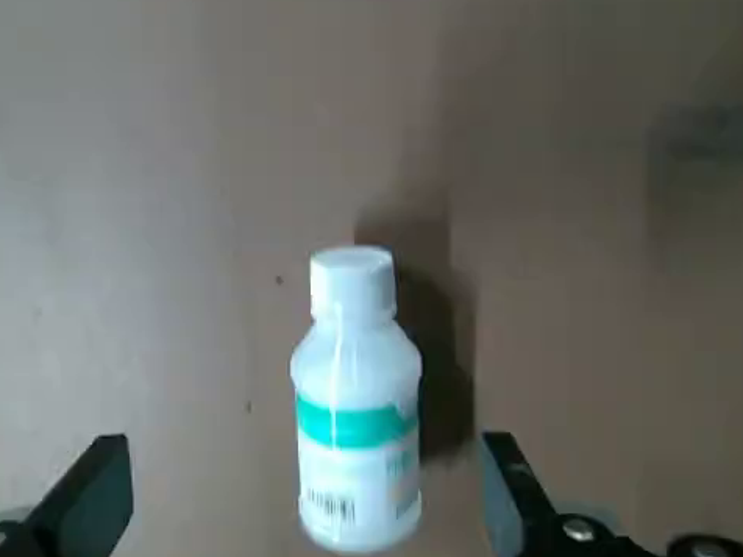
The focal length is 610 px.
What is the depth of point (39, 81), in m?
0.223
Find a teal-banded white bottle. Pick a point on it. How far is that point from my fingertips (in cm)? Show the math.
Where the fingertips would meet: at (310, 440), depth ≈ 15.6 cm
Teal-banded white bottle: at (353, 365), depth ≈ 19.6 cm
Ahead = object depth - fingertip depth = 19.6 - 15.6 = 4.0 cm
Right of the fingertips ≈ 1.2 cm
Down from the fingertips ≈ -1.0 cm
Distance = √(ahead² + right² + down²) = √(4.0² + 1.2² + (-1.0)²) = 4.3 cm
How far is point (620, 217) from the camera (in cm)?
21.3
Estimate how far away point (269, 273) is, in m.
0.231
